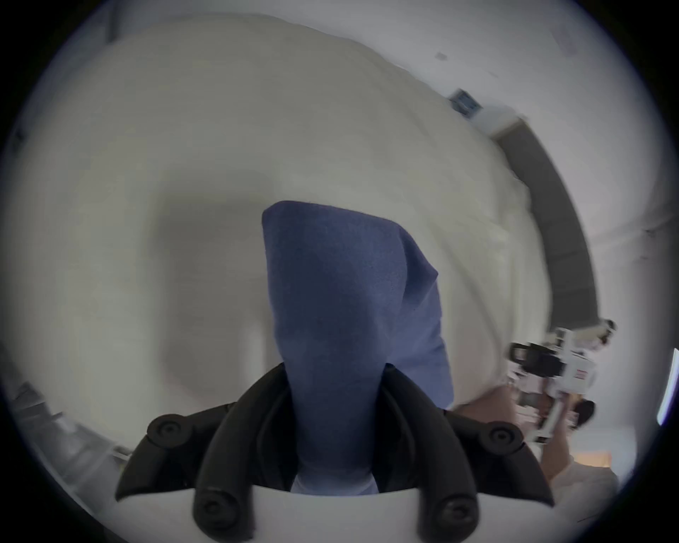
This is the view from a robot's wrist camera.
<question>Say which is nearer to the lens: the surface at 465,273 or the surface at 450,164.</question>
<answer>surface at 465,273</answer>
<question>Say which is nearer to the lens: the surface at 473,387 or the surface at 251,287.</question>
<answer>surface at 251,287</answer>
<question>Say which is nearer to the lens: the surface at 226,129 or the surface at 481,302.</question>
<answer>surface at 226,129</answer>
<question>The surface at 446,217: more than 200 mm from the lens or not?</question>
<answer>Yes</answer>
